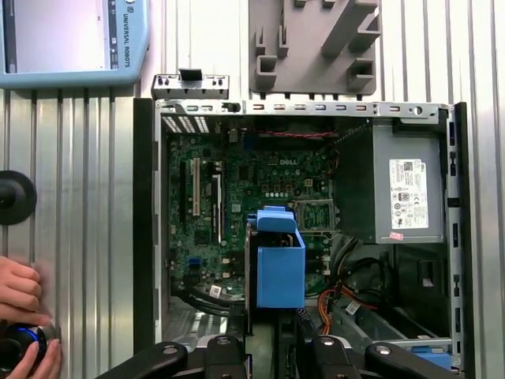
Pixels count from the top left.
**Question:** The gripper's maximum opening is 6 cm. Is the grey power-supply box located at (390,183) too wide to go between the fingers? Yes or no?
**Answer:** yes

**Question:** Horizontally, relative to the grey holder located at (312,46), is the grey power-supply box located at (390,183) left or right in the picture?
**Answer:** right

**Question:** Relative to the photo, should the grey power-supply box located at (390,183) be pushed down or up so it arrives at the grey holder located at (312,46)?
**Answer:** up

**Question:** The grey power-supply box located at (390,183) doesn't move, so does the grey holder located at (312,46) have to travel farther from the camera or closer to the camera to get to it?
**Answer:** closer

